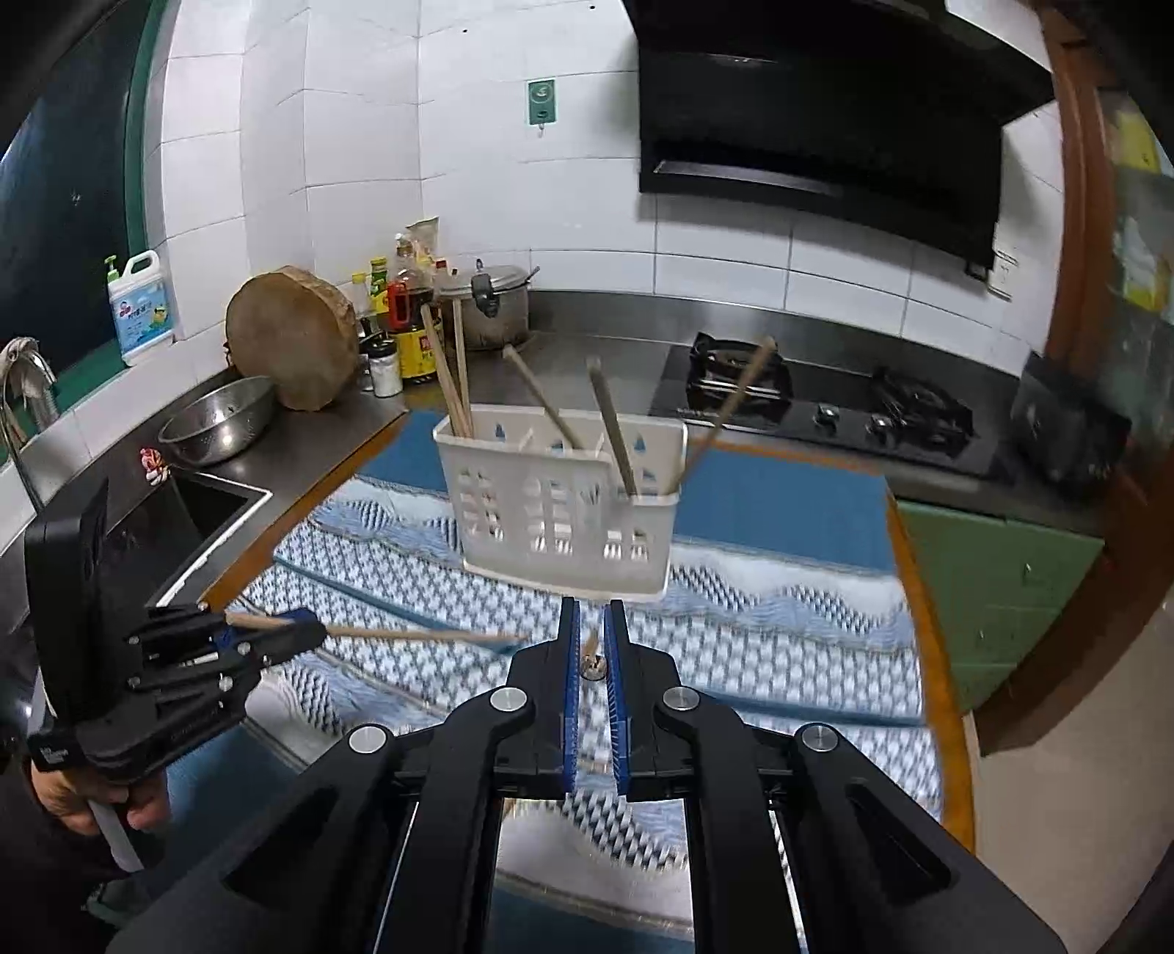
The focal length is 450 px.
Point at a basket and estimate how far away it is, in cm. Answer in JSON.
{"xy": [544, 514], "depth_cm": 35.3}
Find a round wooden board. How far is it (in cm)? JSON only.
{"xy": [291, 329], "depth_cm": 69.6}
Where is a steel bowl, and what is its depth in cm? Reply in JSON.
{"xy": [218, 425], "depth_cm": 60.8}
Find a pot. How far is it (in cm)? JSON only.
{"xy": [495, 296], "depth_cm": 91.0}
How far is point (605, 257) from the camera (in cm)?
102.1
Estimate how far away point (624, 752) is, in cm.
6.6
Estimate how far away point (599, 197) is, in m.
0.928
